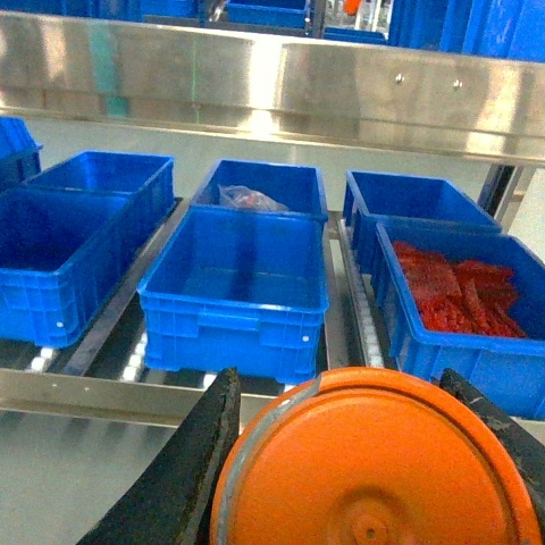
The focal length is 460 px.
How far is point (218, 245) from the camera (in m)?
1.151
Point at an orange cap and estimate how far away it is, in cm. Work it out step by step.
Pixel: (374, 471)
Edge pixels: (227, 455), (510, 455)
Apparent size = 510 - 227 = 283 px
Real size: about 4.2 cm
Depth = focal length * real size / apparent size = 460 * 4.2 / 283 = 6.8 cm
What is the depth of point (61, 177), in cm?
139.5
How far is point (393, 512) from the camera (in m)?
0.063
